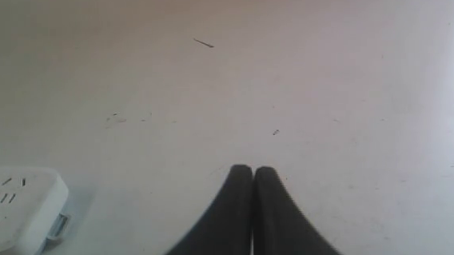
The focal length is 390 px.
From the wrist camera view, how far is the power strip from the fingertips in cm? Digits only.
19.4
